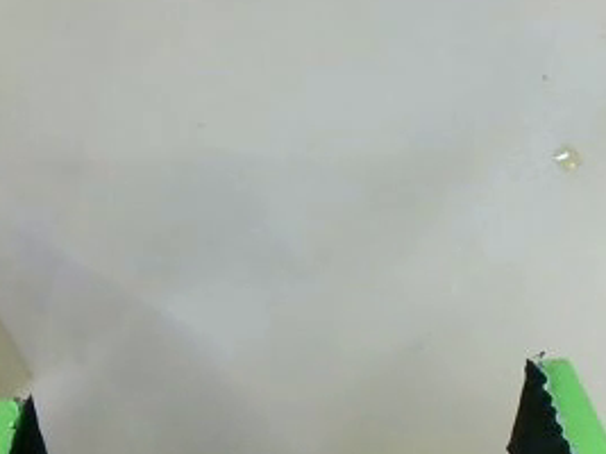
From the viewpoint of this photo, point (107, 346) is 24 cm away.
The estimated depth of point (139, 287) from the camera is 24 cm.
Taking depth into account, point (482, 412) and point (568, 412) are 12 cm apart.
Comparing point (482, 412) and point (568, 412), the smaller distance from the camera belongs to point (568, 412).
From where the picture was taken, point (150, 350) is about 24 cm away.
